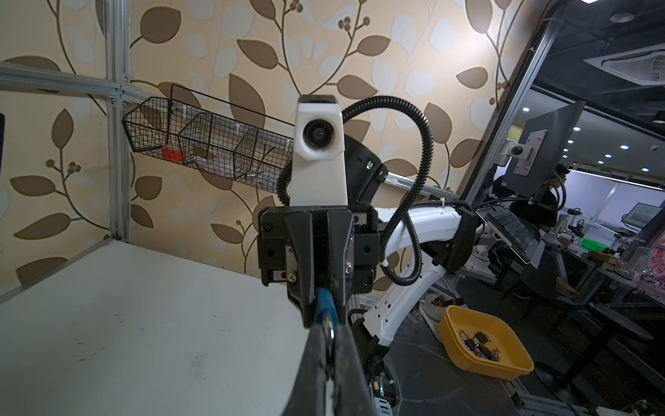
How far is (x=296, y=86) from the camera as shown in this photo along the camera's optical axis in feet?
2.08

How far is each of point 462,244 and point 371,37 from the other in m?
0.52

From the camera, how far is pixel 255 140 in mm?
647

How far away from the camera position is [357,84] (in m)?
0.63

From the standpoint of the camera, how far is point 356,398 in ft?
0.20

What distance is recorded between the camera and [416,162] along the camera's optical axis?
701 mm

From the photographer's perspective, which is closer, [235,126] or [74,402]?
[74,402]

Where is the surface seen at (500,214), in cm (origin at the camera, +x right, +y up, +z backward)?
(53.0, -1.9, -72.6)

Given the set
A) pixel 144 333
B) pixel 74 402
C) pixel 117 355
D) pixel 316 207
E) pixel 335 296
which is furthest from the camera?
pixel 144 333

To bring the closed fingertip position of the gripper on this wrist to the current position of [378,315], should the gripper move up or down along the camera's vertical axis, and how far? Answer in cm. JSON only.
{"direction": "down", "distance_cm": 15.9}

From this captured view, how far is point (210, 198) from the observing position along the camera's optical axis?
74.5cm

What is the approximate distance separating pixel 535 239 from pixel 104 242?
140.2 centimetres

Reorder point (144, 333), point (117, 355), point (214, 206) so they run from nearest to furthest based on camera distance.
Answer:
point (117, 355) → point (144, 333) → point (214, 206)

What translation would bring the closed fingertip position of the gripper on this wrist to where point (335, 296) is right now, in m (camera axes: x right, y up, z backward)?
(0.002, 0.008, -0.025)

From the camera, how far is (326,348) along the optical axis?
0.08 metres

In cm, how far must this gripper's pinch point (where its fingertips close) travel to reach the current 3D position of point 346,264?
5.1

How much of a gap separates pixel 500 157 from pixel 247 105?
0.74 m

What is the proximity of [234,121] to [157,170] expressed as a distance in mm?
304

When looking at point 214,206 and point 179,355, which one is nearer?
point 179,355

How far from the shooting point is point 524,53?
611mm

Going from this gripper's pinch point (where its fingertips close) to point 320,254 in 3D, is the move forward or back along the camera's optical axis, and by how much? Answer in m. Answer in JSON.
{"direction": "forward", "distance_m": 0.071}

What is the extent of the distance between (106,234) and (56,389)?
1.524 feet

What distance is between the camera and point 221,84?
24.88 inches

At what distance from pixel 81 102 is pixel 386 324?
0.85 meters

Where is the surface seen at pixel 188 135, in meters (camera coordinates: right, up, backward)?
(-0.397, 0.188, -0.641)

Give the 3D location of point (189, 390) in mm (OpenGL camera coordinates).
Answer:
(-267, -320, -433)

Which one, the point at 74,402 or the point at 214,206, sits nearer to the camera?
the point at 74,402
